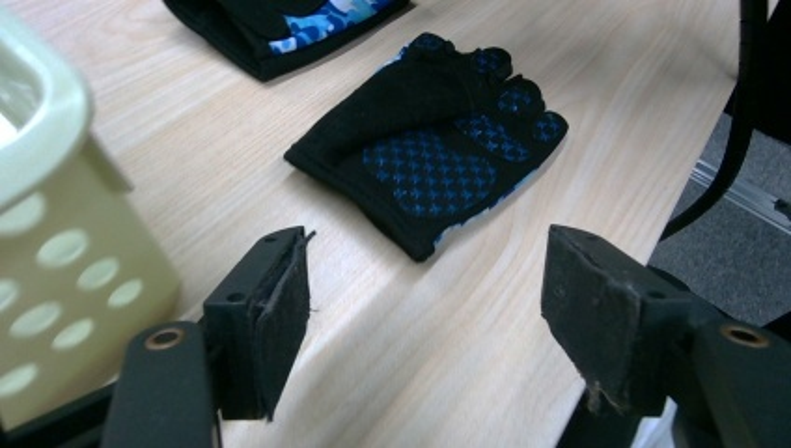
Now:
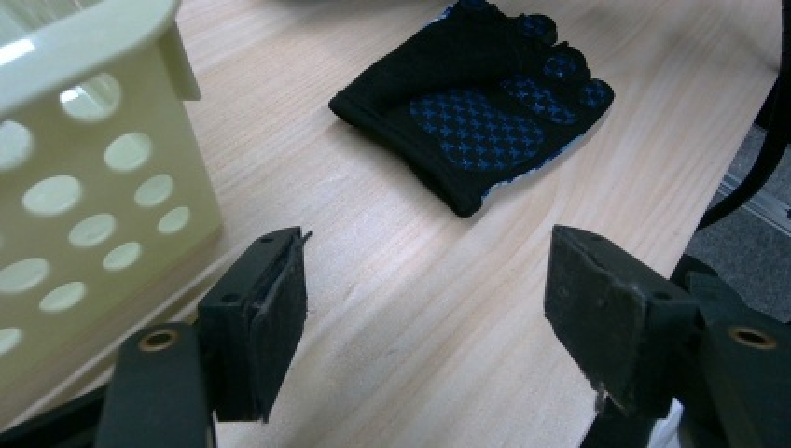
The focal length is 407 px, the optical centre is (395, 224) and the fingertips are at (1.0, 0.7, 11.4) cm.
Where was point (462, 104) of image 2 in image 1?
[415, 148]
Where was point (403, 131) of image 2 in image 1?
[356, 181]
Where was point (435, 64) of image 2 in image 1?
[387, 110]
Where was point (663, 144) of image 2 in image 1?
[618, 172]
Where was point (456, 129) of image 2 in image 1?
[408, 175]
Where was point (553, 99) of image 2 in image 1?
[506, 136]
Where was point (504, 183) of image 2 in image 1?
[457, 227]
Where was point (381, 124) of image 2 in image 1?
[334, 175]
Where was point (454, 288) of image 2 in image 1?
[410, 334]
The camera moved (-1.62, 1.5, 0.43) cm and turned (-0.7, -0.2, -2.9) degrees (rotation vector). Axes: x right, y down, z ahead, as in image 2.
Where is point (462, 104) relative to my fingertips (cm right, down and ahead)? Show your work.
Match in image 1: (415, 148)
Lens distortion: small
Corrected for the turn = (415, 148) rotated by (0.7, 0.2, 2.9) degrees = (420, 144)
Disparity in x = 420 − 462 = -42 px
Pixels from centre = 420 − 395 = 25 px
Depth = (focal length × move right − pixels from centre × move ahead) / disparity = (407 × (-1.62) − 25 × 0.43) / (-42) = (-659.34 − 10.75) / (-42) = -670.09 / (-42) = 16.0 cm
Right of the camera = (x − centre x) × depth / focal length = (462 − 395) × 16.0 / 407 = 2.6 cm
Down from the camera = (y − centre y) × depth / focal length = (104 − 224) × 16.0 / 407 = -4.7 cm
Offset = (right, down, depth) − fingertips = (2.6, -4.7, 16.0) − (1.0, 0.7, 11.4) = (1.6, -5.4, 4.6) cm
Between the fingers? no
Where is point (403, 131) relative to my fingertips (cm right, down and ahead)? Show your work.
Match in image 1: (356, 181)
Lens distortion: small
Corrected for the turn = (356, 181) rotated by (0.7, 0.2, 2.9) degrees = (360, 174)
Disparity in x = 360 − 403 = -43 px
Pixels from centre = 360 − 395 = -35 px
Depth = (focal length × move right − pixels from centre × move ahead) / disparity = (407 × (-1.62) − (-35) × 0.43) / (-43) = (-659.34 − (-15.05)) / (-43) = -644.29 / (-43) = 15.0 cm
Right of the camera = (x − centre x) × depth / focal length = (403 − 395) × 15.0 / 407 = 0.3 cm
Down from the camera = (y − centre y) × depth / focal length = (131 − 224) × 15.0 / 407 = -3.4 cm
Offset = (right, down, depth) − fingertips = (0.3, -3.4, 15.0) − (1.0, 0.7, 11.4) = (-0.7, -4.1, 3.6) cm
Between the fingers? no
